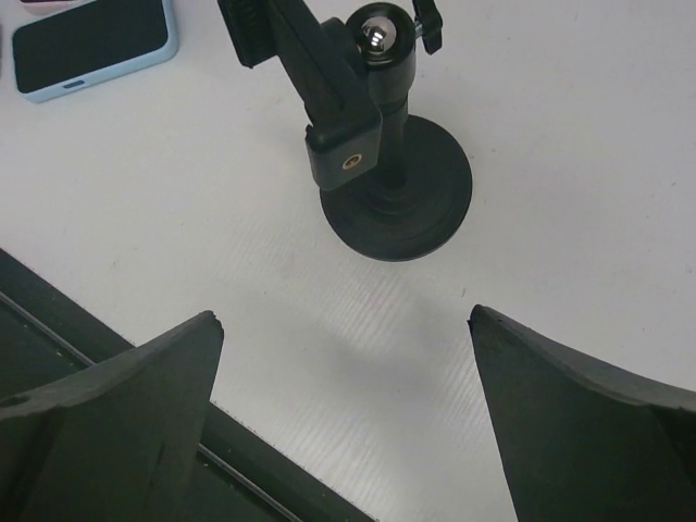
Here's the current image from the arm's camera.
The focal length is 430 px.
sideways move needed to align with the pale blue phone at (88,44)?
Left by 22.8 cm

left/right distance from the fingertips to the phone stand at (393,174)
Right by 3.0 cm

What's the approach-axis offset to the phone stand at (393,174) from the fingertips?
14.0 cm

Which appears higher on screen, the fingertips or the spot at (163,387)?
The fingertips

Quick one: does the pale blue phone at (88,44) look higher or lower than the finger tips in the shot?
Higher

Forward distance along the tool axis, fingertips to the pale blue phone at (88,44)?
30.4 cm

